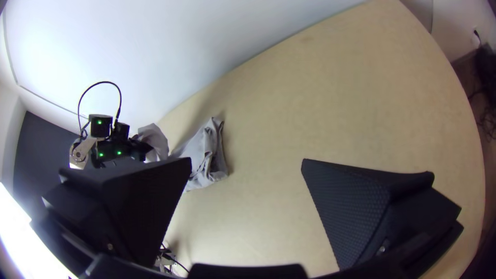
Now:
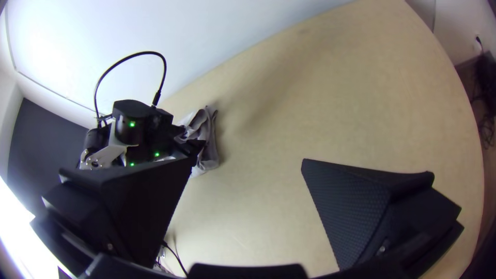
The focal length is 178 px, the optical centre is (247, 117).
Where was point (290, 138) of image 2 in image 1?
[295, 147]
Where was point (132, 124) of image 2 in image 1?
moved
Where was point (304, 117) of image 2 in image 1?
[308, 126]
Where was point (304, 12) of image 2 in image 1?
[305, 19]
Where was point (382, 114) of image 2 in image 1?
[385, 121]
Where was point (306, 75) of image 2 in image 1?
[309, 84]
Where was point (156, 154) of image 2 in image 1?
hidden
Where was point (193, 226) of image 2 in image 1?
[203, 234]
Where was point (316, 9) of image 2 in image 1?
[316, 16]
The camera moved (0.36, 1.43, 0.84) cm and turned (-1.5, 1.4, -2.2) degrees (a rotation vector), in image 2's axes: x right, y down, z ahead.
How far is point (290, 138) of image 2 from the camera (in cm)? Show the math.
Same point in image 1: (295, 147)
Lens distortion: small
Without the rotation = (295, 147) rotated by (1.5, -1.4, 2.2) degrees = (289, 144)
Shift in y = 144 - 138 = 6 px, too small to triangulate
Estimated depth: about 34.4 cm
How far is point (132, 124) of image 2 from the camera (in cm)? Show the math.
Same point in image 1: it moved, so can't triangulate
Estimated depth: about 24.1 cm
